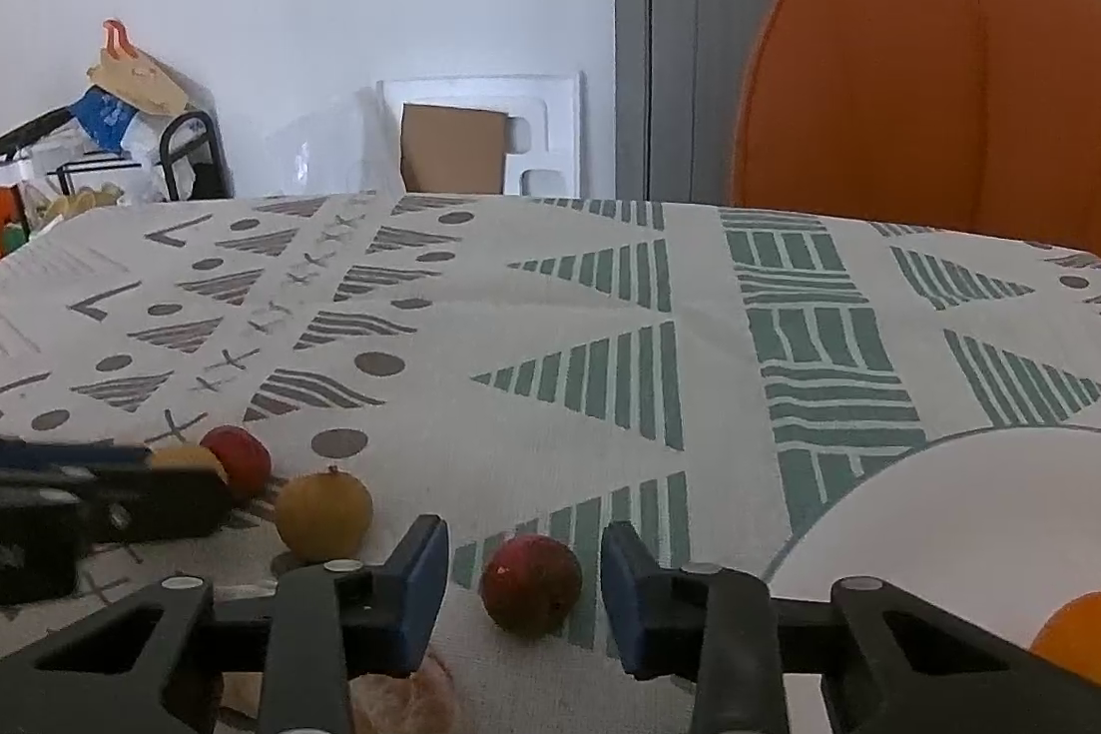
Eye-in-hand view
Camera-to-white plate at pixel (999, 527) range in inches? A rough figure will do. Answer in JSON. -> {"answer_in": 6}
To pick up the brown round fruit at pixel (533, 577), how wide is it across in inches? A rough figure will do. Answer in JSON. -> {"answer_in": 1}
